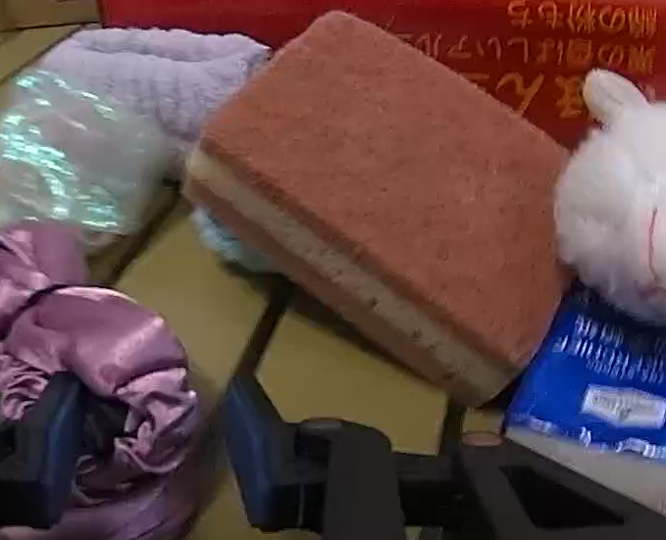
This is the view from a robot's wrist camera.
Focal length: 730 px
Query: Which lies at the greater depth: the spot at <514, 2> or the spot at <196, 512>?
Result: The spot at <514, 2>.
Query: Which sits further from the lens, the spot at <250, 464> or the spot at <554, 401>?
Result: The spot at <554, 401>.
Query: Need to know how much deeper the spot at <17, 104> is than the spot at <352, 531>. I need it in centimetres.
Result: Around 15.7 centimeters.
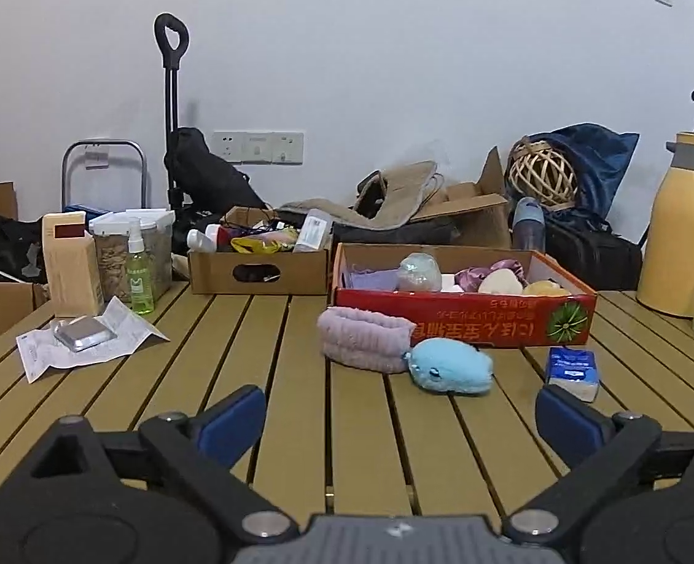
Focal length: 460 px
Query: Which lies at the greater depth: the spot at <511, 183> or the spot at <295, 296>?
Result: The spot at <511, 183>.
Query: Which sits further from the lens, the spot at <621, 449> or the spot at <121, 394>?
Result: The spot at <121, 394>.
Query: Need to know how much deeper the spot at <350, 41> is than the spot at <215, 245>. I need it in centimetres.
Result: Around 43.4 centimeters.
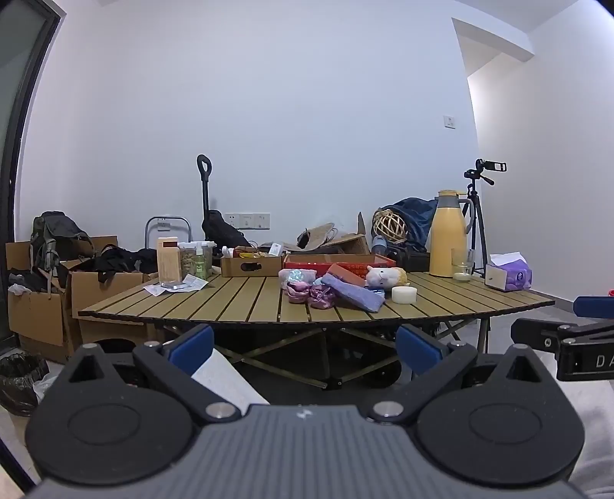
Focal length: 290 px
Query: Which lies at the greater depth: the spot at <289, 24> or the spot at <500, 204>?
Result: The spot at <500, 204>.
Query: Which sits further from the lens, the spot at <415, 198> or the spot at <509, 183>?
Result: The spot at <509, 183>.
